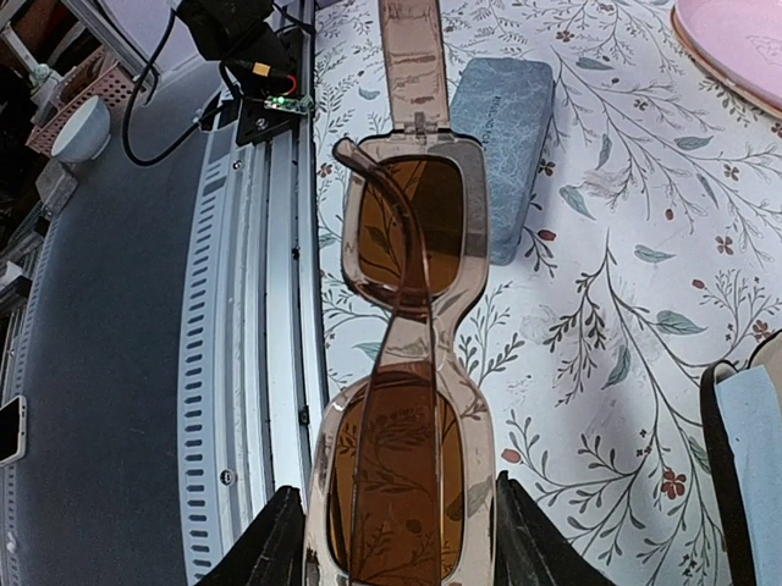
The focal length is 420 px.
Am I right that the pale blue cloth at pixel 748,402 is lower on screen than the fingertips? No.
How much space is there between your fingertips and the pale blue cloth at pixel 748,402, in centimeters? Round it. 18 centimeters.
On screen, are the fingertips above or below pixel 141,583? Above.
